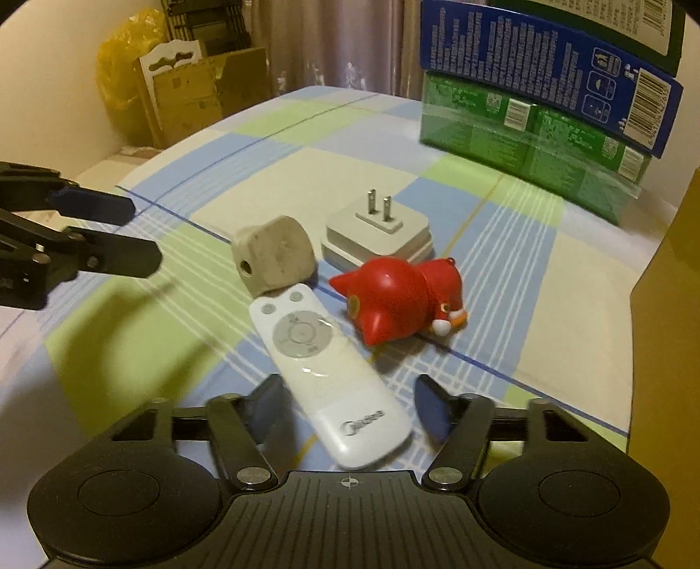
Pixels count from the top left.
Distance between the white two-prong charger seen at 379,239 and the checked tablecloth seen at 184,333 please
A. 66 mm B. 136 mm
B. 136 mm
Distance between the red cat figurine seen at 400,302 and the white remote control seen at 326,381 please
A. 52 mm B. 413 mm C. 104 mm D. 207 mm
A. 52 mm
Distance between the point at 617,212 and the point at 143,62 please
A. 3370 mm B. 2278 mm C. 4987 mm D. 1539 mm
D. 1539 mm
